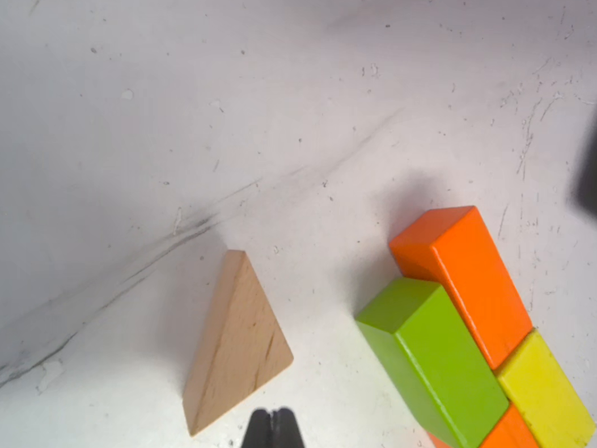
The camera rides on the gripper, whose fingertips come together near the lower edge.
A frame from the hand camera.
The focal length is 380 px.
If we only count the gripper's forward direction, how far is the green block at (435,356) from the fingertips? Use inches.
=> 1.9 in forward.
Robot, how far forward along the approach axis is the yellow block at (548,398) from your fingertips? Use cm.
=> 5.5 cm ahead.
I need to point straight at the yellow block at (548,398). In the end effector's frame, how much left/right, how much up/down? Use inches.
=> Shift 4.8 in to the right and 2.2 in down.
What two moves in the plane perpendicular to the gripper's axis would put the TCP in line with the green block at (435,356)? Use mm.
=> To line the gripper up with the green block at (435,356) in its own frame, it should move 63 mm to the right and 27 mm down.
